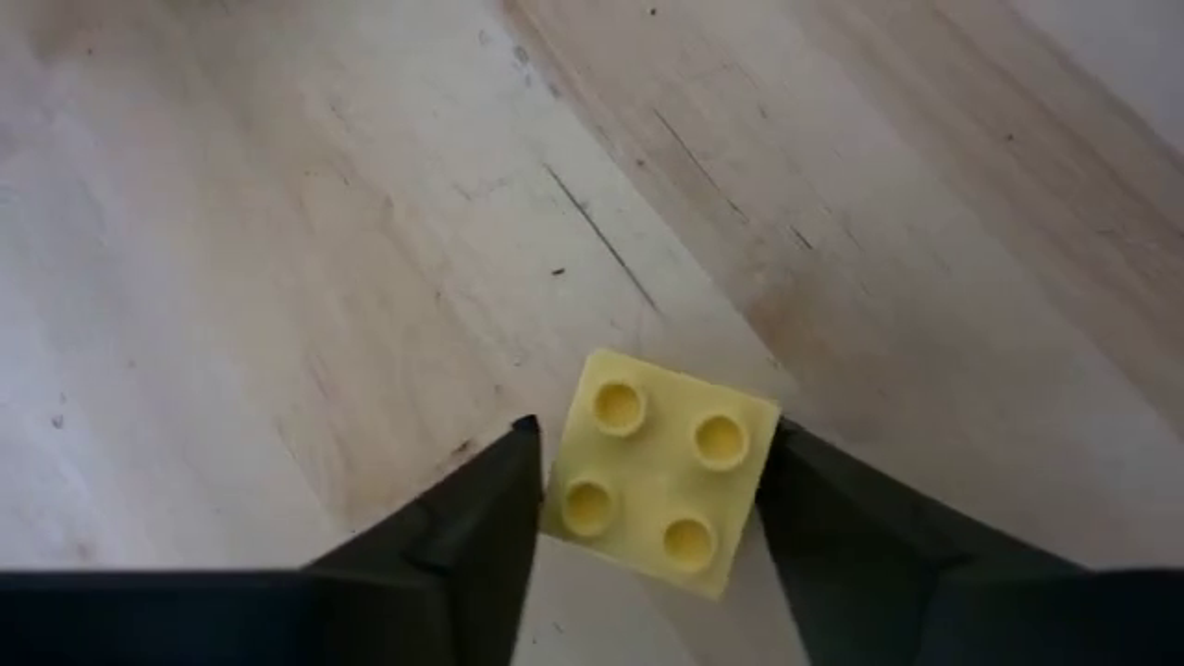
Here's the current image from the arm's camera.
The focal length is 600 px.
Edge to edge, the yellow brick spans one inch.
